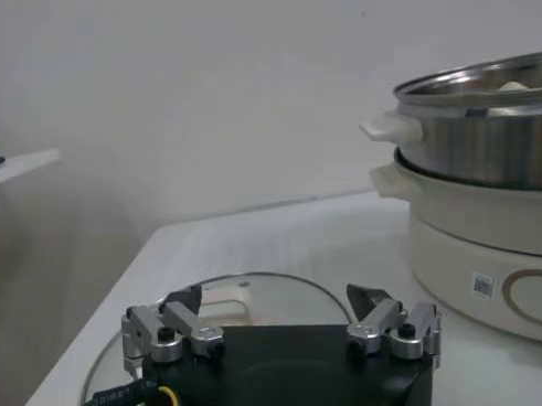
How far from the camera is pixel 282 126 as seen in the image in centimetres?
69.9

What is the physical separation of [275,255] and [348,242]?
0.11 meters

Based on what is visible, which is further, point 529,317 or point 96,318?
point 96,318

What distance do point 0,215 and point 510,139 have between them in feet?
3.01

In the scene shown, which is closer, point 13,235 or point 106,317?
point 106,317

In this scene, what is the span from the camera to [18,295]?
2.745ft

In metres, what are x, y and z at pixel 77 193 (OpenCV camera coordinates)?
(-0.409, -0.020, 0.747)

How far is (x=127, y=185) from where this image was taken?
741mm

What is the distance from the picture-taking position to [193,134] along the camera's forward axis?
705 mm

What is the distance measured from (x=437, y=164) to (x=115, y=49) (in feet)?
1.94

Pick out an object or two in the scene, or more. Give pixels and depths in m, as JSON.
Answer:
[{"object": "steamer", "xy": [518, 121], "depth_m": 0.262}, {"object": "cover", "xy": [264, 289], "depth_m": 0.469}]

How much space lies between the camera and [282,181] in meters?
0.74

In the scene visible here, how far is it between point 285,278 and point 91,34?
0.56 metres

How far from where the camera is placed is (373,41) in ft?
2.12

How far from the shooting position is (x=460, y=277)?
1.147ft

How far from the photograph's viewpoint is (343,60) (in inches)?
25.91

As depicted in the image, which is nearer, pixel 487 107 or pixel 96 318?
pixel 487 107

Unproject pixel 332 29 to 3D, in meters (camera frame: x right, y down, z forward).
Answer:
(0.108, -0.304, 0.640)
